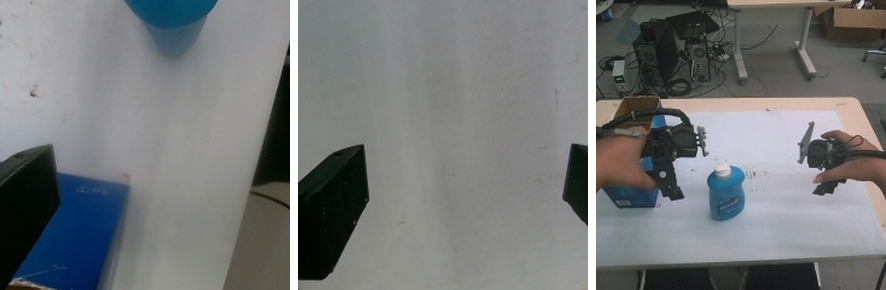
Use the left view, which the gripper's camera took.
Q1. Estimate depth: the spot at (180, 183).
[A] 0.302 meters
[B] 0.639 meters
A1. A

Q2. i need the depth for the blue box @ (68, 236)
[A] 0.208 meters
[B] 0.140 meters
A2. A

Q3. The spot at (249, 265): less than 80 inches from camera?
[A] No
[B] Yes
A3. B

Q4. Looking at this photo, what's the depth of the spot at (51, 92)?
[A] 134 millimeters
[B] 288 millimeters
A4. B

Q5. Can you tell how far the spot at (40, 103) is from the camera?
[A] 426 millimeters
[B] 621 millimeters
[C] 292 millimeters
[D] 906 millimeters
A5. C

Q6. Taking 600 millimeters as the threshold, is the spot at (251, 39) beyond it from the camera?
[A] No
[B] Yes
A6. A

